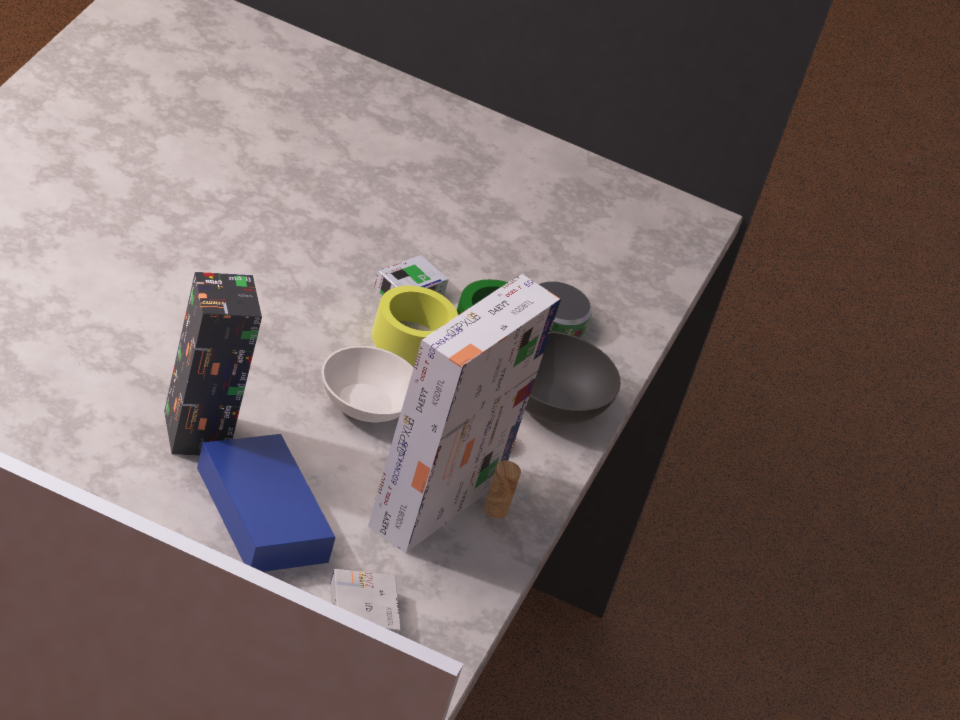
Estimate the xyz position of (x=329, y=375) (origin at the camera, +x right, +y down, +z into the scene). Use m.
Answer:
(-0.181, 0.019, 3.351)

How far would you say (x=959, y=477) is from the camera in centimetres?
483.5

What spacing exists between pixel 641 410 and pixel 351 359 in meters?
0.828

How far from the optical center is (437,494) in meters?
3.156

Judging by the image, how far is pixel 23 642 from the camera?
299.4 cm

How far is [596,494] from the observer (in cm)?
421.9

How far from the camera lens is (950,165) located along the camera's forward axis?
18.403 ft

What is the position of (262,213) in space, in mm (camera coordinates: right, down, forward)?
(-281, -189, 3606)

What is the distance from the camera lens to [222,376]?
3147mm

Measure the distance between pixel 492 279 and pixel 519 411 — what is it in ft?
1.137

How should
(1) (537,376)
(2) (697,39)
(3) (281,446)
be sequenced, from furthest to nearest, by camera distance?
(2) (697,39), (1) (537,376), (3) (281,446)

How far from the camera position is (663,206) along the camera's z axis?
383.5 centimetres

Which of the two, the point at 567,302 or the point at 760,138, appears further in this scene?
the point at 760,138

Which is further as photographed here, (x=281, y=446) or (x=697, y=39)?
(x=697, y=39)

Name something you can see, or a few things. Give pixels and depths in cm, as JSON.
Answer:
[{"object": "box", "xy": [265, 503], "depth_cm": 312.4}]

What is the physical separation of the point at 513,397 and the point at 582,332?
0.389 m

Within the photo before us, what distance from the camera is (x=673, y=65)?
12.382 ft

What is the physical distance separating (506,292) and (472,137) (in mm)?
769
